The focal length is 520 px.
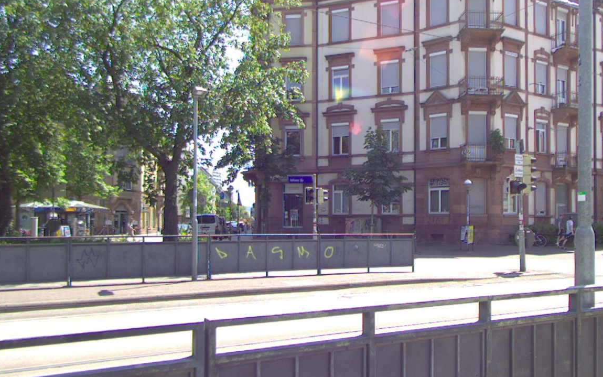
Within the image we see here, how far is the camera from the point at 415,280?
11.7 meters

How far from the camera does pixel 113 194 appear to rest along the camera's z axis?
64.3 m

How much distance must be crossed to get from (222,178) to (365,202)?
916 centimetres

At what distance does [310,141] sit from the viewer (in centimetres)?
3451

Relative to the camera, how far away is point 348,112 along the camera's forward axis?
3363 cm

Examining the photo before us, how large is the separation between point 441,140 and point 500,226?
600 centimetres

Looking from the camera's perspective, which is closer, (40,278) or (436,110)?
(40,278)

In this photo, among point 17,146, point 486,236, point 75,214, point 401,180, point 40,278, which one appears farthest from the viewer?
point 75,214

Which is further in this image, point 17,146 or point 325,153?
point 325,153

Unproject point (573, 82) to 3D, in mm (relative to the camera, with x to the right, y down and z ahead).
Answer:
(1654, -620, 3082)

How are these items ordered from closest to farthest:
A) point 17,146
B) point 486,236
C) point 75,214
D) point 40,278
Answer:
point 40,278 < point 17,146 < point 486,236 < point 75,214

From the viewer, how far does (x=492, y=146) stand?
28958 millimetres

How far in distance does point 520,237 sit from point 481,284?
14.5 feet

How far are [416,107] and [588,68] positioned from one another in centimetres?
2930

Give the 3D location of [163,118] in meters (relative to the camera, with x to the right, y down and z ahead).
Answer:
(-4.71, -2.31, 18.14)

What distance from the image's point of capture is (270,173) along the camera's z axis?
114 ft

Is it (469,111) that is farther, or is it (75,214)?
(75,214)

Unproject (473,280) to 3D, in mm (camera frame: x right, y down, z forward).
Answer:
(4048, 2085, 11849)

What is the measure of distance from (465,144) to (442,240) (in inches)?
221

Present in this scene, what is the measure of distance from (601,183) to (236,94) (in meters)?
29.3

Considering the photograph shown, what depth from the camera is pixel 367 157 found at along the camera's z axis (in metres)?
27.6

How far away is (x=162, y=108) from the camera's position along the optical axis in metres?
21.1

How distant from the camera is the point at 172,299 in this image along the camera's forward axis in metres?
9.25
